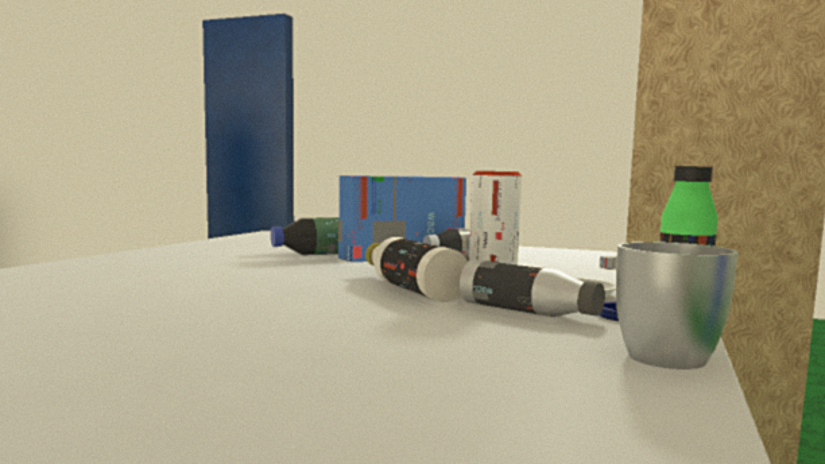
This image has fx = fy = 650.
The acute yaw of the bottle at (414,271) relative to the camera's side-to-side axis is 62 degrees.
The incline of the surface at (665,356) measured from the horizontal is 68 degrees.
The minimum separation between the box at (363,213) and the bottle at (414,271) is 5 inches.
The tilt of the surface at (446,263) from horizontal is 90 degrees.
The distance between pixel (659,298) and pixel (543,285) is 6 inches.
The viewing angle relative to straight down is 85 degrees.
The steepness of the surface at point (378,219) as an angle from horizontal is 90 degrees.
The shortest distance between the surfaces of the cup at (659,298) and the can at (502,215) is 8 inches.
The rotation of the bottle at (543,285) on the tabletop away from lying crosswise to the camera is 39 degrees.
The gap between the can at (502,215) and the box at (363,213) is 10 inches.
